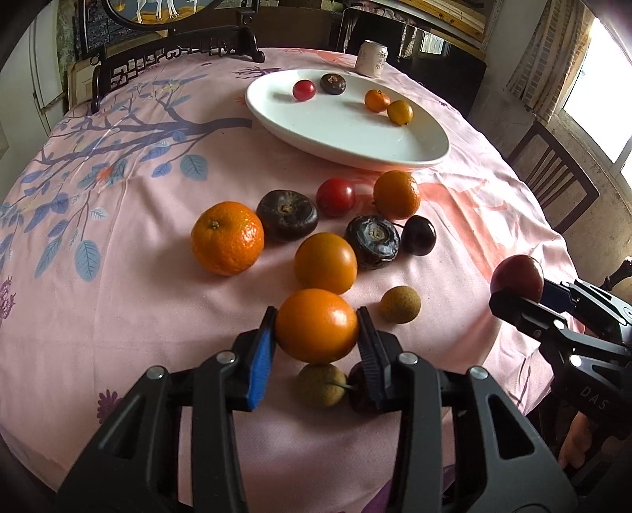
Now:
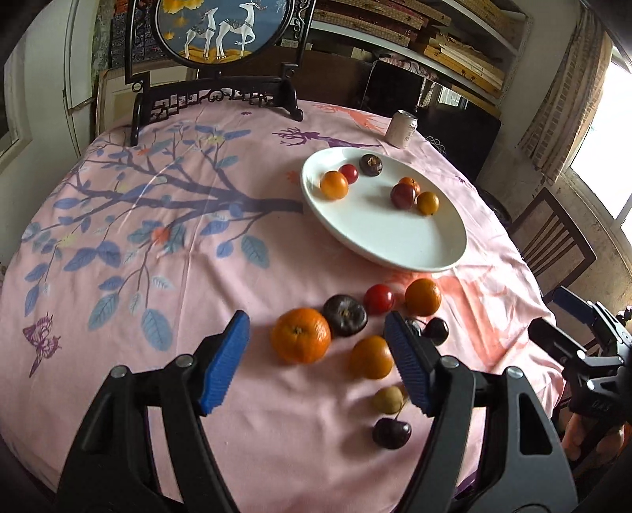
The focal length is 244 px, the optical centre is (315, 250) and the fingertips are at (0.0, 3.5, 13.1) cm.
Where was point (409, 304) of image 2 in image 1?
[379, 200]
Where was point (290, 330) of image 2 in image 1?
[205, 225]
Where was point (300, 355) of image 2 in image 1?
[218, 256]
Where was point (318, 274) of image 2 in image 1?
[262, 178]
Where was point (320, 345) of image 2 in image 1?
[245, 244]
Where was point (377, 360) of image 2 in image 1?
[328, 261]
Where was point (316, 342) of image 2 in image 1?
[238, 238]
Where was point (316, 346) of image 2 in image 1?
[239, 243]
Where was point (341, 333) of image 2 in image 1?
[282, 234]
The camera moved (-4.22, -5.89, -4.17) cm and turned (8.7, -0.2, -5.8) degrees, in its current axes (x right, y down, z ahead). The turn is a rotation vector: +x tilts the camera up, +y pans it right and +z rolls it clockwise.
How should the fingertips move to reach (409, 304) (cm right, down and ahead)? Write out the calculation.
Match in image 1: (379, 200)
Lens distortion: too large to triangulate
Depth by eye ~ 22.8 cm
Right of the camera ~ 9.5 cm
Down from the camera ~ 5.4 cm
From the fingertips = (right, down, depth) - fingertips = (9.5, 5.4, 22.8) - (0.0, 3.5, 13.1) = (9.5, 1.9, 9.7) cm
Would the fingertips close on that exact spot? no
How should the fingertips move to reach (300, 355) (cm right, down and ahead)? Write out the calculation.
Match in image 1: (218, 256)
Lens distortion: small
With the camera's turn undone = (218, 256) rotated by (-8.7, 0.2, 5.8) degrees = (216, 283)
Shift in x = 216 - 300 = -84 px
Pixels from centre = 216 - 315 = -99 px
Depth = (focal length * move right - pixels from centre * move ahead) / shift = (244 * (-4.22) - (-99) * (-4.17)) / (-84) = (-1029.68 - 412.83) / (-84) = -1442.51 / (-84) = 17.2 cm
Right of the camera ~ -1.2 cm
Down from the camera ~ 7.9 cm
From the fingertips = (right, down, depth) - fingertips = (-1.2, 7.9, 17.2) - (0.0, 3.5, 13.1) = (-1.2, 4.4, 4.1) cm
Would the fingertips close on that exact spot? no
